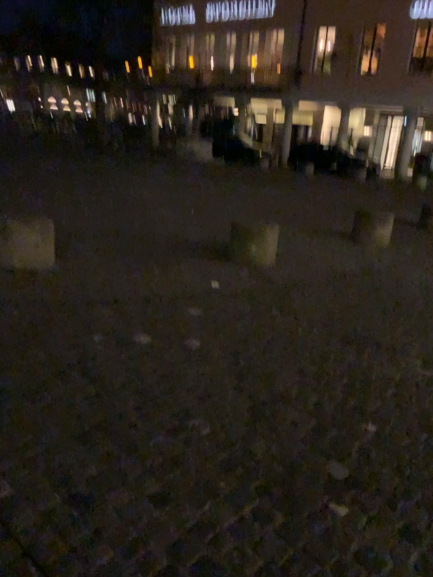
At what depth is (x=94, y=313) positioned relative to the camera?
3.10 metres

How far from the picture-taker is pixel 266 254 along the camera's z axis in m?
4.61

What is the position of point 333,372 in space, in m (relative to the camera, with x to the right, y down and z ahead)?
(0.64, 0.48, 2.57)

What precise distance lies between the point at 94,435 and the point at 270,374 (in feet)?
3.21

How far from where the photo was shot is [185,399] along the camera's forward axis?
222cm

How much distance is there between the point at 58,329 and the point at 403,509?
2.04 metres

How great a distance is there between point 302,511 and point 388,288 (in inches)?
111

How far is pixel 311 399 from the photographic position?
230cm

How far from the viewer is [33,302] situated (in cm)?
319

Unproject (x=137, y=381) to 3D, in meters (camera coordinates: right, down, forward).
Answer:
(-0.38, 0.48, 2.35)

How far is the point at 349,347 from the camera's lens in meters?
2.89

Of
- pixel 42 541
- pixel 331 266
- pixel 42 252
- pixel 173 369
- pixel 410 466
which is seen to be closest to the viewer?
pixel 42 541

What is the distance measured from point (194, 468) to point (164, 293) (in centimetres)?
191

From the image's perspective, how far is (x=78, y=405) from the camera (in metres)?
2.11

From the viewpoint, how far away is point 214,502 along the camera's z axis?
64.3 inches

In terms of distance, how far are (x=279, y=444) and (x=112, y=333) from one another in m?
1.29

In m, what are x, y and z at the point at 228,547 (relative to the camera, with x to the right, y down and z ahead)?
(0.04, 0.81, 1.46)

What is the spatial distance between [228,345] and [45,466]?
131 centimetres

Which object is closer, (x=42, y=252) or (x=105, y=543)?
(x=105, y=543)

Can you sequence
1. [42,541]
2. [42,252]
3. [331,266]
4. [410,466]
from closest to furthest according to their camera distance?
[42,541] → [410,466] → [42,252] → [331,266]

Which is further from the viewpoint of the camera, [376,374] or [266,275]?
[266,275]

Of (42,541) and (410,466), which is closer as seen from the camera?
(42,541)

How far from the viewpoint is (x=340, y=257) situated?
4.96 meters
